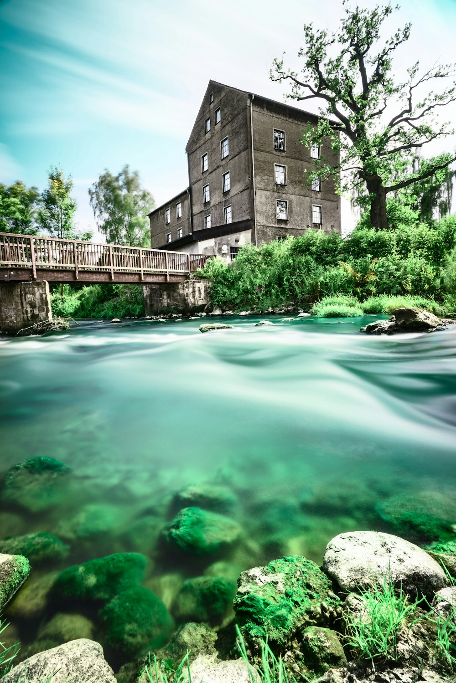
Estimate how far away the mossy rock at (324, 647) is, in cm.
109.7
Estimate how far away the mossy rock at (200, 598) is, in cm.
142.6
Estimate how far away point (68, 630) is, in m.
1.324
